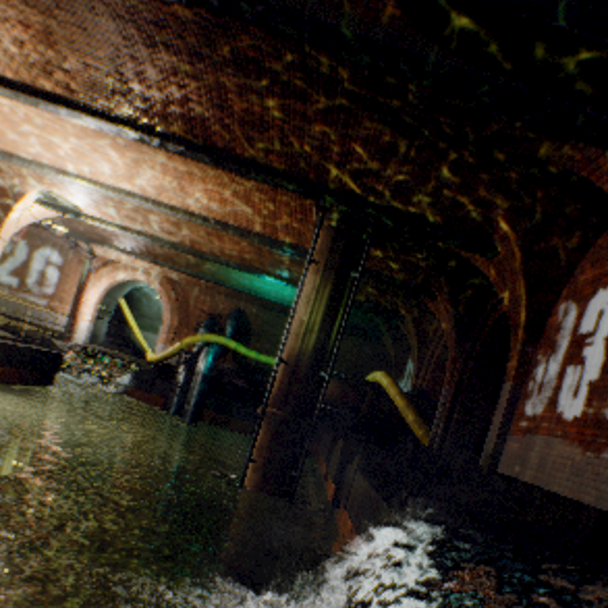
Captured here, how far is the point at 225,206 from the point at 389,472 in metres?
7.63

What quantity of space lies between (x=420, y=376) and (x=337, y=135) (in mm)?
12170

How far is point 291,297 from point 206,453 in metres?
7.89

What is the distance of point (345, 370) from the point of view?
1221 inches

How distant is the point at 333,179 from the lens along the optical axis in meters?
11.4

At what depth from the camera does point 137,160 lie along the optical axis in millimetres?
15191

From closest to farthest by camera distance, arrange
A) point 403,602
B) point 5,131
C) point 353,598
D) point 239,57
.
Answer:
point 403,602 < point 353,598 < point 239,57 < point 5,131

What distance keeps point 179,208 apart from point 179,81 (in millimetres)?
6529

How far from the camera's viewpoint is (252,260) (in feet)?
69.2

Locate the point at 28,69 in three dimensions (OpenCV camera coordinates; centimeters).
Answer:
(-421, -345, 1138)

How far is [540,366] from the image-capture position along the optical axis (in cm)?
1072

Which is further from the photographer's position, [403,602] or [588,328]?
[588,328]

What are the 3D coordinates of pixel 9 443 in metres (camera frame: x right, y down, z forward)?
(-9.33, 4.59, 21.34)

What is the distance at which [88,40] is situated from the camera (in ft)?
33.2

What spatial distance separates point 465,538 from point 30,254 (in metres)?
29.7

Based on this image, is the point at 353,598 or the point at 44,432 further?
the point at 44,432

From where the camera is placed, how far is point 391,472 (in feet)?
36.7

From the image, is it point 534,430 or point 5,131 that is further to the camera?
point 5,131

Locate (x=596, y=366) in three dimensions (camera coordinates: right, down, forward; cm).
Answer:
(391, 87, 858)

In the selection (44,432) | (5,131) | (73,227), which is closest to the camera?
(5,131)

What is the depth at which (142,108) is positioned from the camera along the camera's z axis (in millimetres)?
11344

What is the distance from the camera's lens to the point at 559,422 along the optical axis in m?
9.13

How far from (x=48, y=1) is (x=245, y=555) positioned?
32.2 feet
